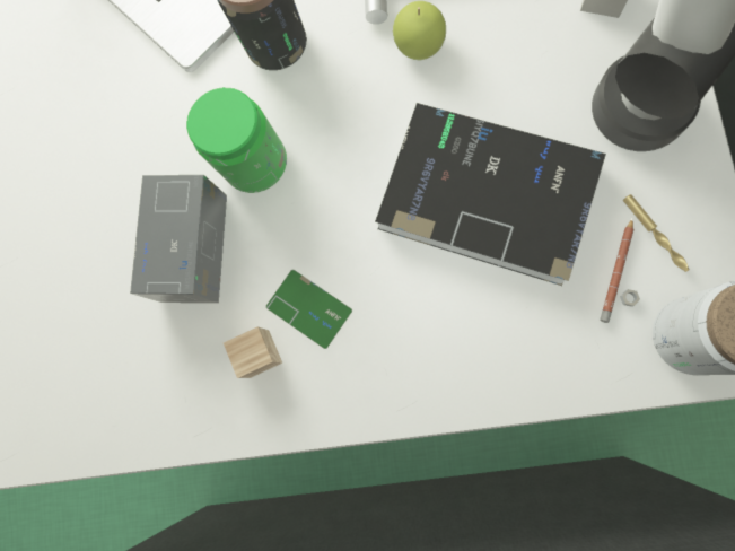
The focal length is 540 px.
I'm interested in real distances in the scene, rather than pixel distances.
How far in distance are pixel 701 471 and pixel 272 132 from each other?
1.072m

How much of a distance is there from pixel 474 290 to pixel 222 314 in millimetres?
284

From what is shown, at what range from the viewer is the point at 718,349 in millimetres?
435

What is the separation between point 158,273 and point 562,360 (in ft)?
1.417

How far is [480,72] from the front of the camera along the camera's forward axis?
24.86 inches

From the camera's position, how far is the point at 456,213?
57.1cm

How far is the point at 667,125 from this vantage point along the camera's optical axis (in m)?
0.557

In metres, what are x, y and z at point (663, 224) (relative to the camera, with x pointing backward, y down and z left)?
(-0.573, -0.056, -0.321)

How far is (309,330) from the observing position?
59.6cm

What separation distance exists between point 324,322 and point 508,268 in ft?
0.694

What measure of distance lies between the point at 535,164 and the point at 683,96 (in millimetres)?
146

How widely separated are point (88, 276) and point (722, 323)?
0.655 metres

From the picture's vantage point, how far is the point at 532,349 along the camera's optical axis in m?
0.564

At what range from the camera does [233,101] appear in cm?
54.2

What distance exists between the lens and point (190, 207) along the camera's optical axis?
1.868 feet

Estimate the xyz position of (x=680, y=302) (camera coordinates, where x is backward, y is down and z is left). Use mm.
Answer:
(-512, 26, -305)

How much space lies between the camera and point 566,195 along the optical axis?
561mm

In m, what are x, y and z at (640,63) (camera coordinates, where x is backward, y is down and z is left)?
(-0.481, -0.191, -0.247)
